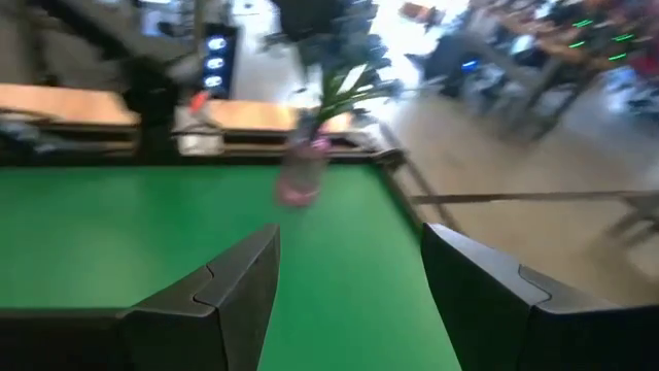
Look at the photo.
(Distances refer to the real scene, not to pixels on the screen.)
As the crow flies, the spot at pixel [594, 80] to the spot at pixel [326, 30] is 3605 mm.
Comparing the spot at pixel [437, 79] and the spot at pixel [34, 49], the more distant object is the spot at pixel [437, 79].
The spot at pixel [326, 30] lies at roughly 335 mm from the camera.
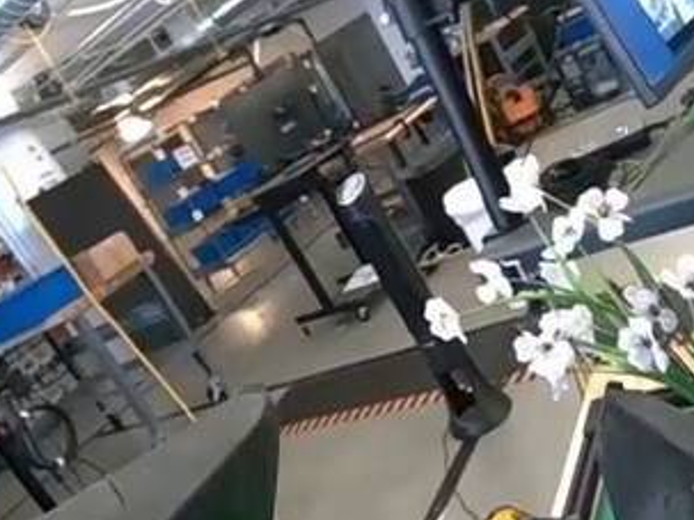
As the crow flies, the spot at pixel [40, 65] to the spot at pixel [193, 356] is 2328 mm.
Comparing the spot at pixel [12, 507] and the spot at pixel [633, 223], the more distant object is the spot at pixel [12, 507].
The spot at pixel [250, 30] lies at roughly 5392 mm from the camera.
